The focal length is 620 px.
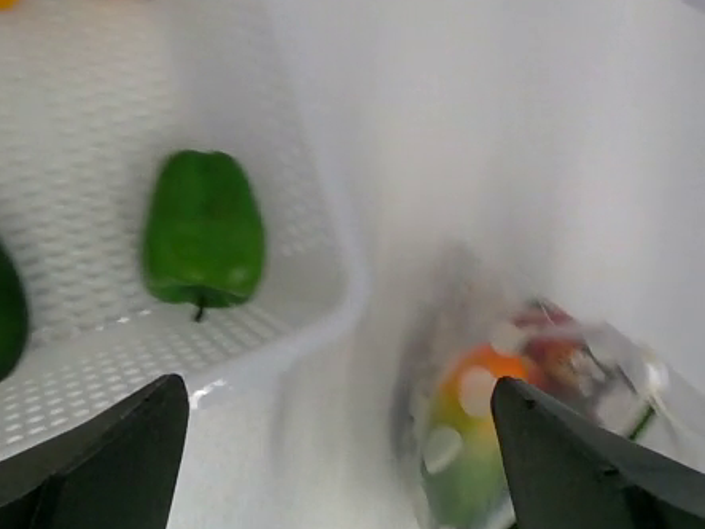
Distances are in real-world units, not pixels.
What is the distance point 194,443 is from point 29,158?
0.675 ft

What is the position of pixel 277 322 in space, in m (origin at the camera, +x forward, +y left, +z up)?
(0.352, 0.042, -0.033)

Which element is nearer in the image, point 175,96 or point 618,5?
point 175,96

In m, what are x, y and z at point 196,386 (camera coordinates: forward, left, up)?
(0.311, 0.079, -0.062)

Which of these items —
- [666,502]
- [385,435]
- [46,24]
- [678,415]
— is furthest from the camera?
[385,435]

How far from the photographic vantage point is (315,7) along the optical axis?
467mm

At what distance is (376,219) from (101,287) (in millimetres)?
202

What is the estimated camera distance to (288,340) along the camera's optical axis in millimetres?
335

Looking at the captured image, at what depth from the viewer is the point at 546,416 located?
114mm

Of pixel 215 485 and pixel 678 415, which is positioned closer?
pixel 678 415

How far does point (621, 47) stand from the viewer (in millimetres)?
597

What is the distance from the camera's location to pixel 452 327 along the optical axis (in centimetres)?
49.9

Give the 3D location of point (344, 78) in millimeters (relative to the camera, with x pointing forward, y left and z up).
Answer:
(472, 6, 137)

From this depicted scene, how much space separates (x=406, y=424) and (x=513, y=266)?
0.163 meters

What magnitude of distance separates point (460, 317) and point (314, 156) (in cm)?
21.4

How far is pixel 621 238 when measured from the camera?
584mm

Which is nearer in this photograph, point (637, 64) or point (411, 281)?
point (411, 281)

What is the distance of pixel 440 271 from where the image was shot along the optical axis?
1.631 ft

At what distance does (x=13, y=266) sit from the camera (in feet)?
1.108

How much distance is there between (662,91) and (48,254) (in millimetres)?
569

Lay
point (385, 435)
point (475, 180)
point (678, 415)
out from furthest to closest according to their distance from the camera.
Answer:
point (475, 180)
point (385, 435)
point (678, 415)

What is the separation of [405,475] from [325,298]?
194 millimetres

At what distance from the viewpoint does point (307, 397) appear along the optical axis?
0.442 metres
